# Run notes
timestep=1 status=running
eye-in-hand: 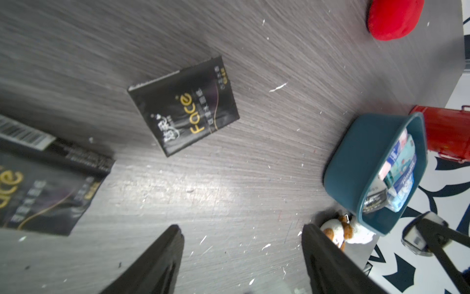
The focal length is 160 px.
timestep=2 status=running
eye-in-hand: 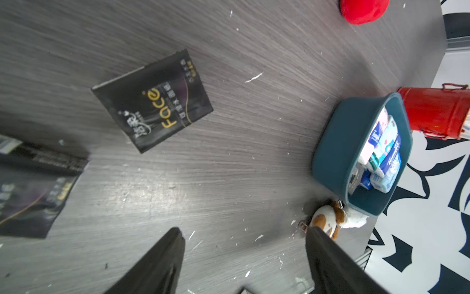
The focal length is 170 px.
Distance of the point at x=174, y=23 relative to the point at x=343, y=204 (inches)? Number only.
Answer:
16.7
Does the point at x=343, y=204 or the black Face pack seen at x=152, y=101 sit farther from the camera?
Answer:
point at x=343, y=204
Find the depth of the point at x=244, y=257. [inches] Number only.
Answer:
9.7
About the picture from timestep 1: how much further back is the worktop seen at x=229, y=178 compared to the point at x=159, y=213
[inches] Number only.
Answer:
1.1
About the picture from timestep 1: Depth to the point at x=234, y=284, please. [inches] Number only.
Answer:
9.0
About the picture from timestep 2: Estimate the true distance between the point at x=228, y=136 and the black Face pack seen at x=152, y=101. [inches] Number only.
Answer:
3.2
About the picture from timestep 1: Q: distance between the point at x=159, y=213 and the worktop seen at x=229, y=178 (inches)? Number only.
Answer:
2.7
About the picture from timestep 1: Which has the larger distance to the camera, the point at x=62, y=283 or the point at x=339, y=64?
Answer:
point at x=339, y=64
